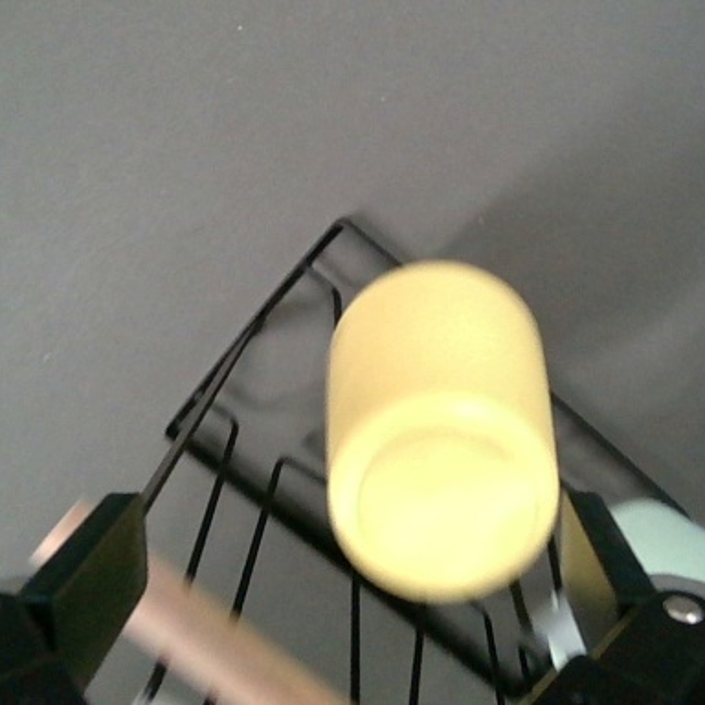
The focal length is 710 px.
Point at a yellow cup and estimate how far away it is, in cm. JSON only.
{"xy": [436, 423], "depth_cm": 16.8}
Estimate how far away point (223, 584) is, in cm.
35.5
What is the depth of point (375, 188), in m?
0.311
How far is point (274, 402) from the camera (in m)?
0.333
